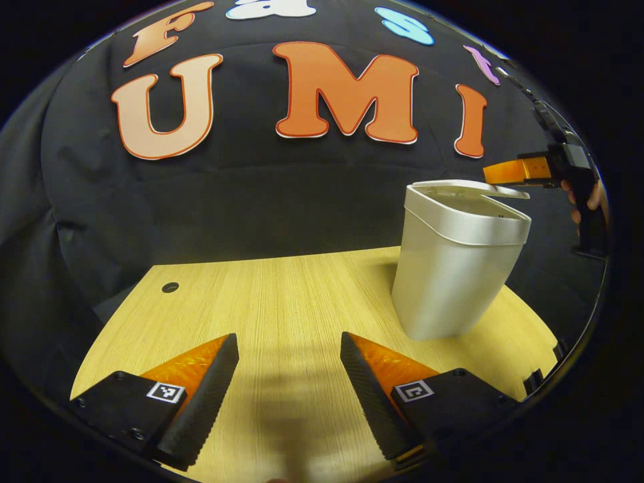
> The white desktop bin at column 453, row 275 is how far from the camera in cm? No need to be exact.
27cm.
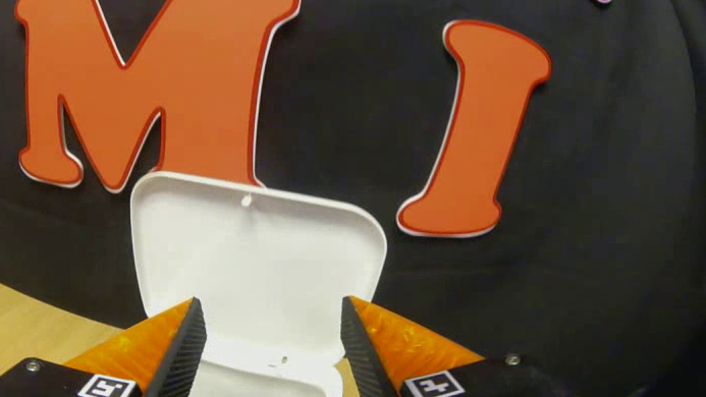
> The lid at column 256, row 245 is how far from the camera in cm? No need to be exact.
21cm.
